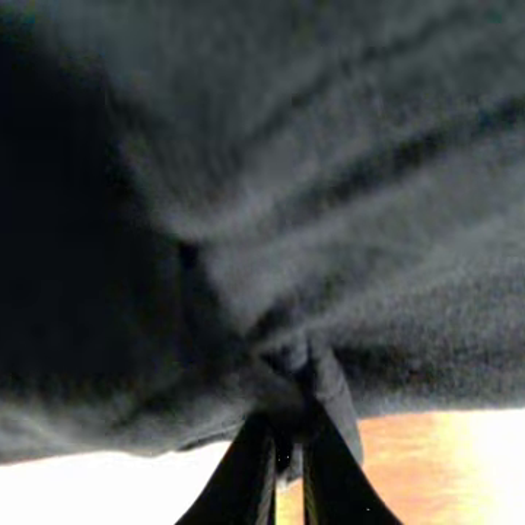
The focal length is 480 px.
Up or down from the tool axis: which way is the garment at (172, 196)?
up
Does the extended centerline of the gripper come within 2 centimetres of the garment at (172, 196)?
no
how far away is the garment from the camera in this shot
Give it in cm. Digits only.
9.2
